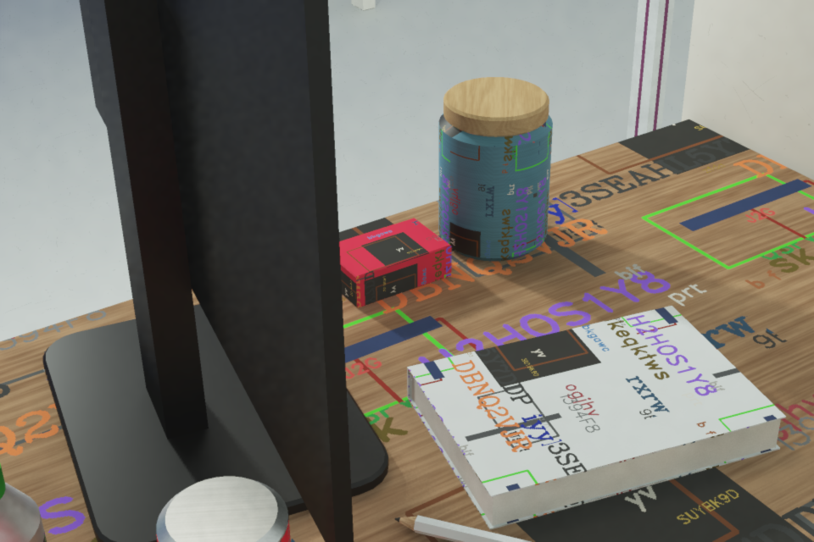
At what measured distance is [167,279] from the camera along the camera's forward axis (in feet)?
2.260

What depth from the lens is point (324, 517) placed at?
52.5 centimetres

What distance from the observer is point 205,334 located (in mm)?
834

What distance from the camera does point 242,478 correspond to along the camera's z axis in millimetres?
523

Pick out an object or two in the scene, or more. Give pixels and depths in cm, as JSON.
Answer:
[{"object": "jar", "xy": [494, 168], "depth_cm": 88.2}, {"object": "book", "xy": [588, 414], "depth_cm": 73.3}]

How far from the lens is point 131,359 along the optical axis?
81.1cm

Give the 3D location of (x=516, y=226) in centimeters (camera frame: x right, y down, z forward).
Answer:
(7.9, -3.2, 91.0)

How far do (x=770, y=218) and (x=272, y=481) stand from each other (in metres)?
0.477

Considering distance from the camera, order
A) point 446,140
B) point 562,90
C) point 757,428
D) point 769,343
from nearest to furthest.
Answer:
point 757,428 → point 769,343 → point 446,140 → point 562,90

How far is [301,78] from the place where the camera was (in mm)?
417

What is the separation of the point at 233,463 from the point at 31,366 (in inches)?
7.26

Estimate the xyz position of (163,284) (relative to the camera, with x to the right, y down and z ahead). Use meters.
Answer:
(-0.134, 0.007, 0.689)

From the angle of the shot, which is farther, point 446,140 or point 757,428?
point 446,140

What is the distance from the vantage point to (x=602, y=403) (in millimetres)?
742

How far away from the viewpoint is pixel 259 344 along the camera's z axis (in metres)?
0.569

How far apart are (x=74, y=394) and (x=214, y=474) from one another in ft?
0.408

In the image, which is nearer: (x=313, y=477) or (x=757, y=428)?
(x=313, y=477)

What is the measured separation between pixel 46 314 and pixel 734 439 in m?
1.905
